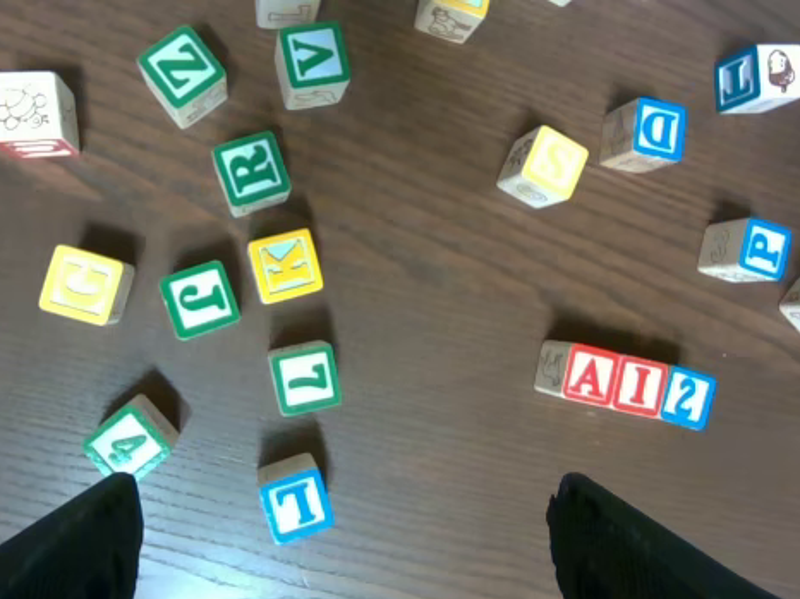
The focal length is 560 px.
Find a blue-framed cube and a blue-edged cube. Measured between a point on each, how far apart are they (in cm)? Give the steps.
Blue-framed cube: at (690, 387), depth ≈ 30.3 cm
Blue-edged cube: at (747, 242), depth ≈ 30.8 cm
Gap across the image ≈ 8.7 cm
Depth gap = 30.8 − 30.3 = 0.5 cm
Distance = √(gap across the image² + depth gap²) = √(8.7² + 0.5²) = 8.7 cm
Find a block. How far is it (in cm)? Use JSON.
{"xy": [26, 95], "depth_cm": 24.3}
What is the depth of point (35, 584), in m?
0.07
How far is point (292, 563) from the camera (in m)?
0.30
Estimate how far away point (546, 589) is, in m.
0.32
